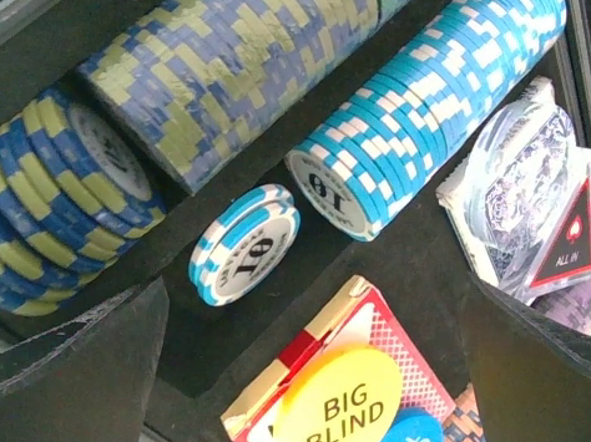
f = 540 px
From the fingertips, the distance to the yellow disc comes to 5.0 cm.
